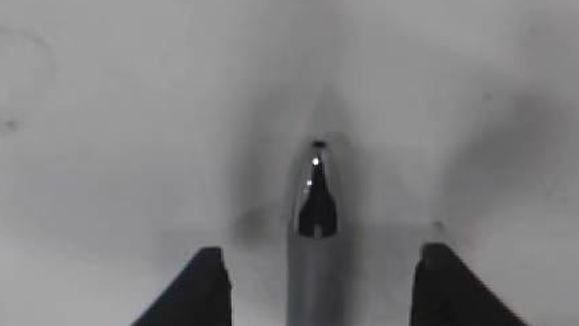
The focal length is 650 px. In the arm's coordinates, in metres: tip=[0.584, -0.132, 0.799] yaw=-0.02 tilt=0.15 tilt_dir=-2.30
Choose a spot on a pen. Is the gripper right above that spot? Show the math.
Pen: at (316, 288)
Spot straight below the gripper: (318, 265)
Gap right in the picture ≈ -0.001 m
Gap up in the picture ≈ -0.003 m
Picture right, in the arm's axes = (cos(yaw), sin(yaw)) = (cos(-0.02), sin(-0.02)) = (1.000, -0.020)
Picture up, in the arm's axes = (-sin(yaw), cos(yaw)) = (0.020, 1.000)
Move = gap right × picture right + gap up × picture up = -0.001 × (1.000, -0.020) + (-0.003) × (0.020, 1.000) = (-0.001, -0.003) m
New position = tip + move = (0.584, -0.132) + (-0.001, -0.003) = (0.583, -0.135) m
Length of the move = √((-0.001)² + (-0.003)²) = 0.003 m
Lined up (within 0.02 m)? 0.003 < 0.02, so yes
